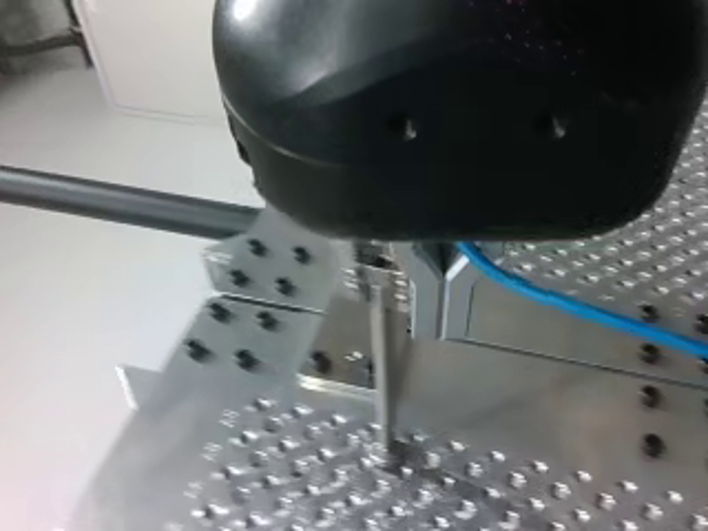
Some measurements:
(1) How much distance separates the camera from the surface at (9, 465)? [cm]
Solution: 113.9 centimetres
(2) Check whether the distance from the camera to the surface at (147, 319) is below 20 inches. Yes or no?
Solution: no
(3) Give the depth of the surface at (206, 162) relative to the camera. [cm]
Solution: 172.8 centimetres
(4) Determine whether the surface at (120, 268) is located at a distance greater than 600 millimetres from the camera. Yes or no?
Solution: yes
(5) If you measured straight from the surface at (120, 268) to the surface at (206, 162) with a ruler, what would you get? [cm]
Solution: 38.7 centimetres
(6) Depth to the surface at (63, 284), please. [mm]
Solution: 1456 millimetres
